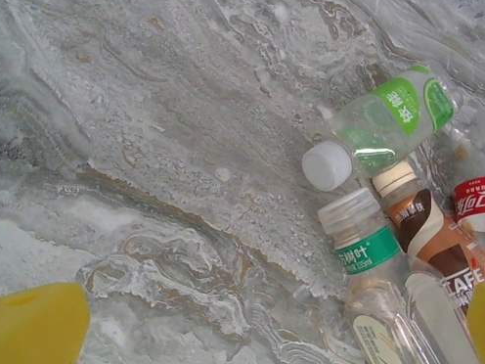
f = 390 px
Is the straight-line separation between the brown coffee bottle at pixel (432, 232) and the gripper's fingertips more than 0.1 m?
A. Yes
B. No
A
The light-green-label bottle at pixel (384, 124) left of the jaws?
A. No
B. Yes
A
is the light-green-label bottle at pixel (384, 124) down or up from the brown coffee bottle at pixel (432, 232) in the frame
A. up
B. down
A
